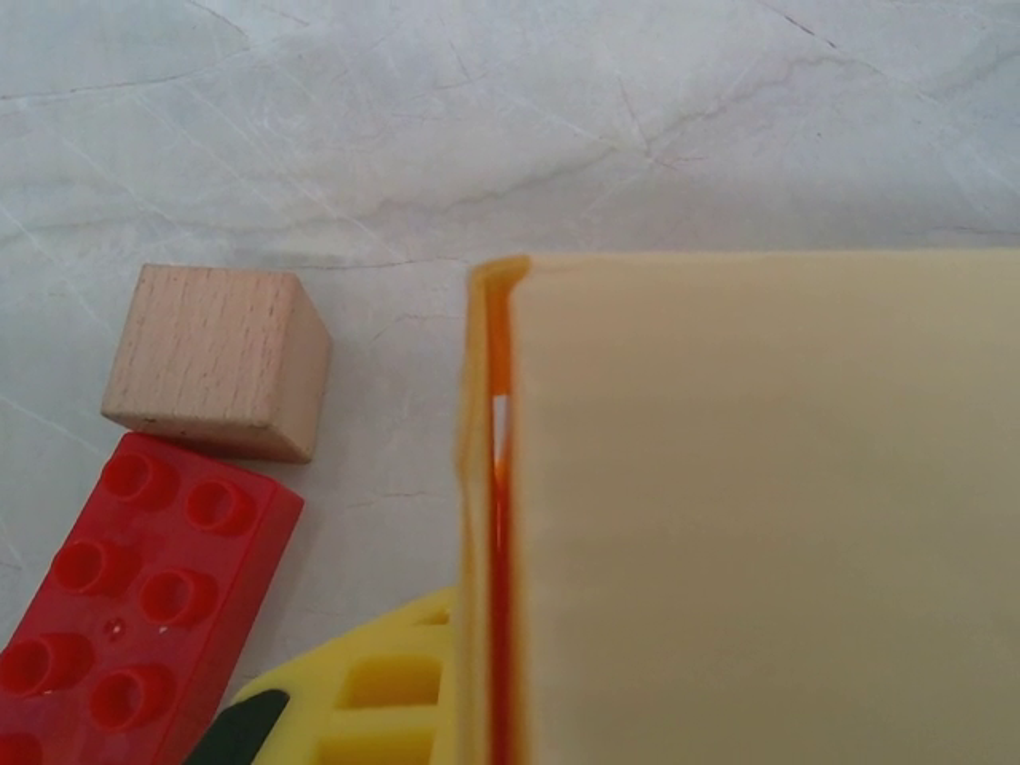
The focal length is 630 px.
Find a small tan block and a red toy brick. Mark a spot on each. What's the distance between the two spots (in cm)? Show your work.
Small tan block: pixel (220, 362), depth ≈ 10.9 cm
Red toy brick: pixel (118, 660), depth ≈ 10.0 cm
Gap in the image plane ≈ 5.0 cm
Depth gap = 10.9 - 10.0 = 0.9 cm
Total distance = √(gap in the image plane² + depth gap²) = √(5.0² + 0.9²) = 5.1 cm
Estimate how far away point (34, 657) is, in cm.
10.0
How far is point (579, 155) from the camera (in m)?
0.164
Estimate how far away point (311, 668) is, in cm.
6.6
